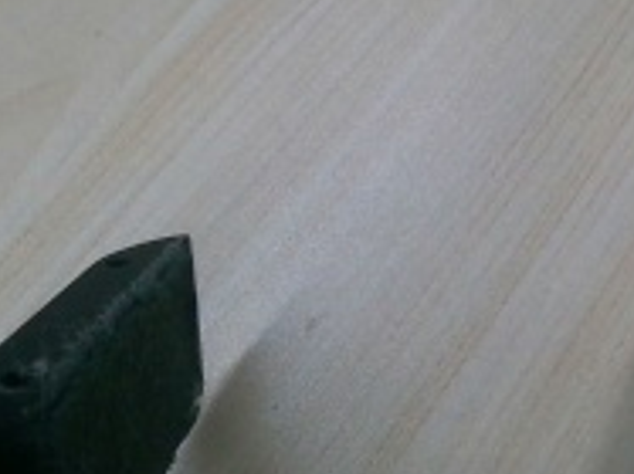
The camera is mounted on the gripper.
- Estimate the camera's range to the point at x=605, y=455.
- 10.3 centimetres
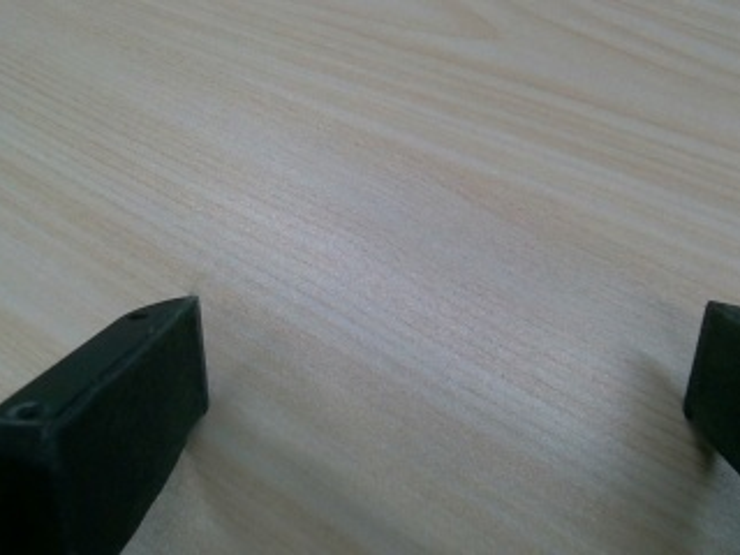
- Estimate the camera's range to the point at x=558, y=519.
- 9.0 centimetres
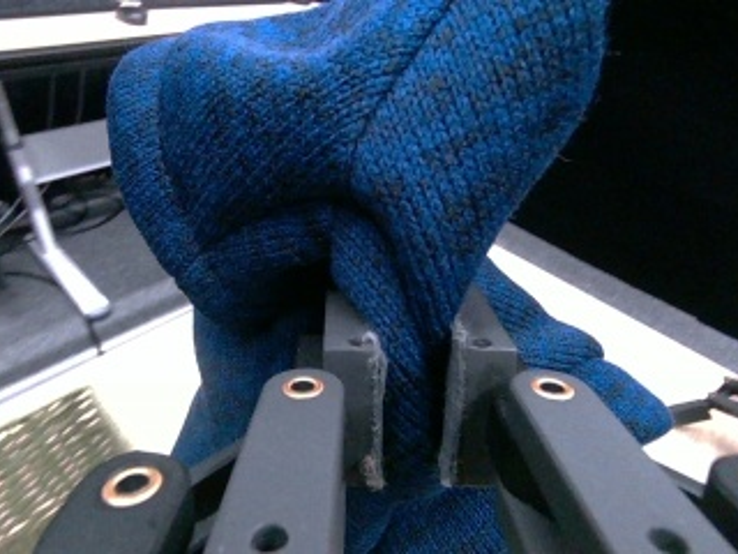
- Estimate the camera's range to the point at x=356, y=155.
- 7.8 centimetres
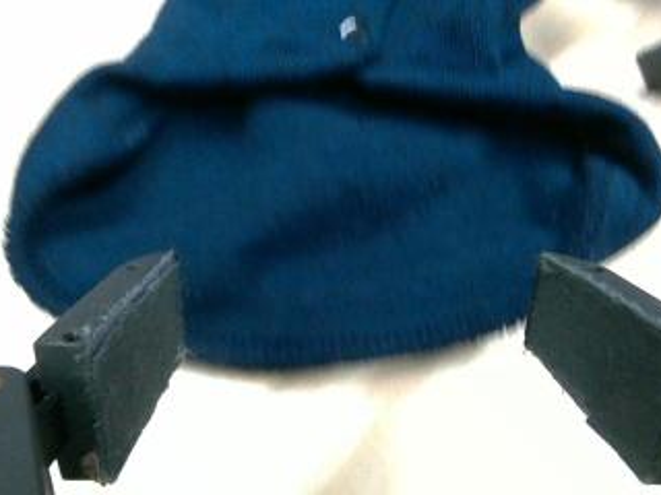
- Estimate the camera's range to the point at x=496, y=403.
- 14.6 centimetres
